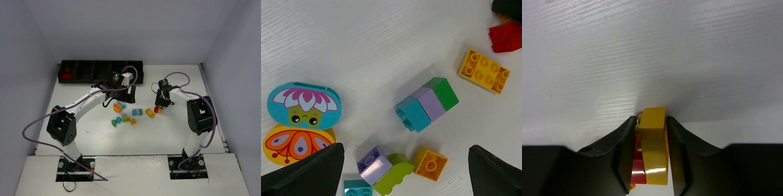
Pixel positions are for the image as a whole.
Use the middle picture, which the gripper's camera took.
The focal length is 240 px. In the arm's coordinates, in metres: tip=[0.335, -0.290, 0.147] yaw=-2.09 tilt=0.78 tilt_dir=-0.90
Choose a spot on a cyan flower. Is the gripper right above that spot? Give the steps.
Cyan flower: pixel (305, 105)
Going straight down, the gripper lands at: (369, 119)
Offset right in the picture ≈ -0.063 m
Offset up in the picture ≈ 0.019 m
Picture right, in the arm's axes = (cos(yaw), sin(yaw)) = (cos(-2.09), sin(-2.09)) = (-0.496, -0.868)
Picture up, in the arm's axes = (-sin(yaw), cos(yaw)) = (0.868, -0.496)
Move = offset right × picture right + offset up × picture up = -0.063 × (-0.496, -0.868) + 0.019 × (0.868, -0.496) = (0.048, 0.045) m
Goal = tip + move = (0.335, -0.290) + (0.048, 0.045) = (0.383, -0.245) m
Length of the move = √(0.048² + 0.045²) = 0.066 m
Lined up (within 0.02 m)? 0.066 ≥ 0.02, so no
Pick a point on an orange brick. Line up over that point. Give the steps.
Orange brick: pixel (431, 164)
Going straight down, the gripper lands at: (369, 119)
Offset right in the picture ≈ 0.069 m
Offset up in the picture ≈ -0.055 m
Picture right, in the arm's axes = (cos(yaw), sin(yaw)) = (cos(-2.09), sin(-2.09)) = (-0.496, -0.868)
Picture up, in the arm's axes = (-sin(yaw), cos(yaw)) = (0.868, -0.496)
Move = offset right × picture right + offset up × picture up = 0.069 × (-0.496, -0.868) + (-0.055) × (0.868, -0.496) = (-0.082, -0.033) m
Goal = tip + move = (0.335, -0.290) + (-0.082, -0.033) = (0.253, -0.323) m
Length of the move = √((-0.082)² + (-0.033)²) = 0.088 m
Lined up to begin with (within 0.02 m)? 0.088 ≥ 0.02, so no
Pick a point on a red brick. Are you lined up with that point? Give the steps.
Red brick: pixel (506, 36)
Going straight down, the gripper lands at: (369, 119)
Offset right in the picture ≈ 0.155 m
Offset up in the picture ≈ 0.094 m
Picture right, in the arm's axes = (cos(yaw), sin(yaw)) = (cos(-2.09), sin(-2.09)) = (-0.496, -0.868)
Picture up, in the arm's axes = (-sin(yaw), cos(yaw)) = (0.868, -0.496)
Move = offset right × picture right + offset up × picture up = 0.155 × (-0.496, -0.868) + 0.094 × (0.868, -0.496) = (0.005, -0.181) m
Goal = tip + move = (0.335, -0.290) + (0.005, -0.181) = (0.340, -0.471) m
Length of the move = √(0.005² + (-0.181)²) = 0.181 m
Lined up (within 0.02 m)? 0.181 ≥ 0.02, so no
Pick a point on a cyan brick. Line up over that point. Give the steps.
Cyan brick: pixel (358, 195)
Going straight down, the gripper lands at: (369, 119)
Offset right in the picture ≈ -0.016 m
Offset up in the picture ≈ -0.082 m
Picture right, in the arm's axes = (cos(yaw), sin(yaw)) = (cos(-2.09), sin(-2.09)) = (-0.496, -0.868)
Picture up, in the arm's axes = (-sin(yaw), cos(yaw)) = (0.868, -0.496)
Move = offset right × picture right + offset up × picture up = -0.016 × (-0.496, -0.868) + (-0.082) × (0.868, -0.496) = (-0.063, 0.055) m
Goal = tip + move = (0.335, -0.290) + (-0.063, 0.055) = (0.272, -0.235) m
Length of the move = √((-0.063)² + 0.055²) = 0.084 m
Lined up to begin with (within 0.02 m)? 0.084 ≥ 0.02, so no
